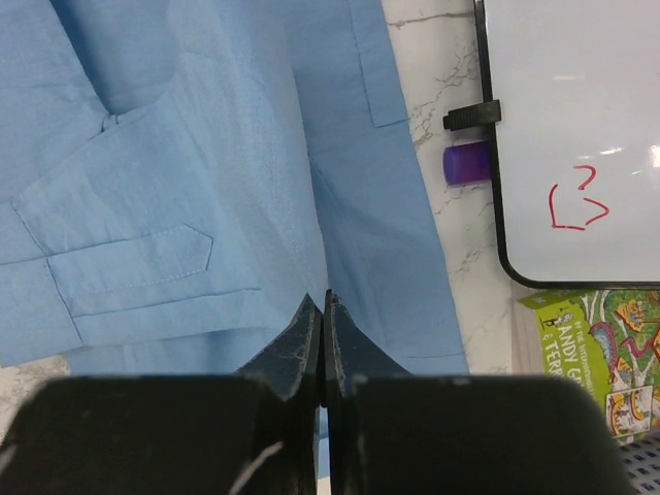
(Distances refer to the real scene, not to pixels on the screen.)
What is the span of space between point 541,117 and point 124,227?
265 millimetres

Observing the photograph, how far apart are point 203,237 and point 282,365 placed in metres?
0.188

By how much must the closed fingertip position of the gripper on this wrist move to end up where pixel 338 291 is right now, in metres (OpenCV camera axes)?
(0.010, 0.010, 0.141)

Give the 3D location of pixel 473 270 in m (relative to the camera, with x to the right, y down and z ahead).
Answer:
(0.110, 0.017, 0.305)

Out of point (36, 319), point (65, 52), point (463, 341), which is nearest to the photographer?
point (65, 52)

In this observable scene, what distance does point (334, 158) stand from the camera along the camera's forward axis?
10.60 inches

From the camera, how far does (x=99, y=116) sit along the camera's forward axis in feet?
0.780

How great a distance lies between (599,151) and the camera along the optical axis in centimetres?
23.0

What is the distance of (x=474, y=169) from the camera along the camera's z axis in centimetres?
27.1

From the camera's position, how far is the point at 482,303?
313 mm

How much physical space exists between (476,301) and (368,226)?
0.108 m

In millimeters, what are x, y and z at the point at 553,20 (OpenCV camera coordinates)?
(126, -127, 222)

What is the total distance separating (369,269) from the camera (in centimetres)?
29.1

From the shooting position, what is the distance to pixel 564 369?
0.279m

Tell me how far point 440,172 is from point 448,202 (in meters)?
0.022

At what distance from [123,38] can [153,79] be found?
27mm

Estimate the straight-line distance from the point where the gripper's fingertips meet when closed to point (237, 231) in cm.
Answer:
11.1

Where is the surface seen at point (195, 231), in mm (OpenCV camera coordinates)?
(-84, -11, 254)

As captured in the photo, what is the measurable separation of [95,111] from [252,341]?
0.173 m

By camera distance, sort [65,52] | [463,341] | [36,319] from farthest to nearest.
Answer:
[463,341]
[36,319]
[65,52]

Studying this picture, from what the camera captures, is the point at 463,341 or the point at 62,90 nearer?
the point at 62,90

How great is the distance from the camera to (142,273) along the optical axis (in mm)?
258

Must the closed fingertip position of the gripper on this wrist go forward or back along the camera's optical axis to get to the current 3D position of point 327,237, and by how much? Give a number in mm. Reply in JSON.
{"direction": "forward", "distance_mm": 132}

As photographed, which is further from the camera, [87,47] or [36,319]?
[36,319]

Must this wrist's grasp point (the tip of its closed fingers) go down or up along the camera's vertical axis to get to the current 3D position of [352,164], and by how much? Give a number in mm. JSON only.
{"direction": "up", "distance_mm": 77}

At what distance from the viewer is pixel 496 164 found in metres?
0.259

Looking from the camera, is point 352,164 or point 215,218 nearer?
point 215,218
